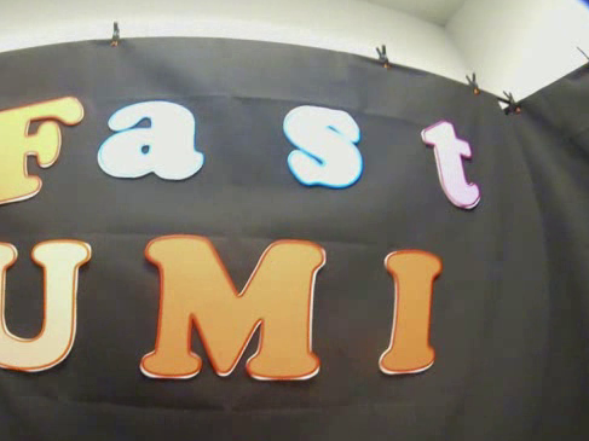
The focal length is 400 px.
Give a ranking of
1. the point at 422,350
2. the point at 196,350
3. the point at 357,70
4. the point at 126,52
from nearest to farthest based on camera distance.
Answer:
1. the point at 196,350
2. the point at 422,350
3. the point at 126,52
4. the point at 357,70

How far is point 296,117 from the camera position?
3.331ft

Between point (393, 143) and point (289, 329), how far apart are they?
0.645 metres

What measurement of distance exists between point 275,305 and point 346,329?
16.9 centimetres

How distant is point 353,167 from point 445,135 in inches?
16.06

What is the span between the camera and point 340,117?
105.6 centimetres

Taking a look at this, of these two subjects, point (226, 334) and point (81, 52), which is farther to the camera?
point (81, 52)

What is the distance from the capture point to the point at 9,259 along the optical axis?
0.676 meters

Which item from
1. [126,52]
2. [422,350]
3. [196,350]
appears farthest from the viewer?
[126,52]

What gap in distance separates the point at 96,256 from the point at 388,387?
0.712 m

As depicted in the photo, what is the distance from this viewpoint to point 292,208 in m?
0.878

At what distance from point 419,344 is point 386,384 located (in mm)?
131

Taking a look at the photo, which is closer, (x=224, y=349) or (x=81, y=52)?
(x=224, y=349)

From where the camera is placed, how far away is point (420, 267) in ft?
3.028

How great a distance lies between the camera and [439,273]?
3.081ft

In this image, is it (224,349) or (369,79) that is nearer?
(224,349)

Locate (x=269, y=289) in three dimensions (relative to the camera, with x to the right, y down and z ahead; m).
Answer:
(-0.049, 0.156, 0.782)

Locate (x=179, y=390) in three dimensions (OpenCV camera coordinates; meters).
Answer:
(-0.206, 0.372, 0.666)

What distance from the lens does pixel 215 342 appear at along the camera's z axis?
71.3 centimetres

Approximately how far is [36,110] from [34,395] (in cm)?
82.3

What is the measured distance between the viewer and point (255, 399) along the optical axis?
2.300 feet

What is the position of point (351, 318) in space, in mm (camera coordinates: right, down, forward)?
(128, 226, 819)

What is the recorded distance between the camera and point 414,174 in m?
1.032
